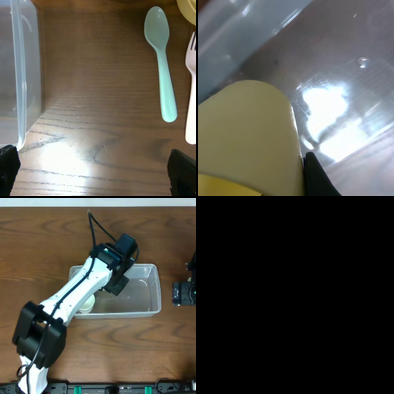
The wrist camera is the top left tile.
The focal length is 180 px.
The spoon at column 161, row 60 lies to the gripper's right.
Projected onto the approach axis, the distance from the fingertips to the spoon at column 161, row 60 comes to 17 centimetres.
